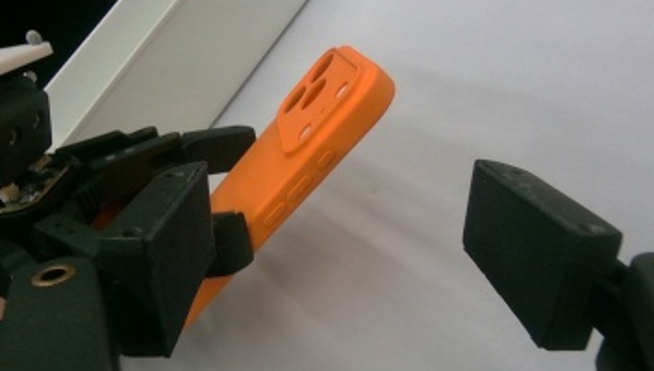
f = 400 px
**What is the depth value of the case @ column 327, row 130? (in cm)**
13.9cm.

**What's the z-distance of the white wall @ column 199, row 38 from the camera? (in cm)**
32.3cm.

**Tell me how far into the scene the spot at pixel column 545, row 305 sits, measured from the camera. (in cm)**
7.9cm.

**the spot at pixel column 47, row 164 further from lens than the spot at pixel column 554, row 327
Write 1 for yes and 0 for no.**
1

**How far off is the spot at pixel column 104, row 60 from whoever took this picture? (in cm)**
36.4cm.

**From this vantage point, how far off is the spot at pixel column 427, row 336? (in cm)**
19.9cm.

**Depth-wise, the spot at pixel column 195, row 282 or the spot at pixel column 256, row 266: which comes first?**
The spot at pixel column 195, row 282.

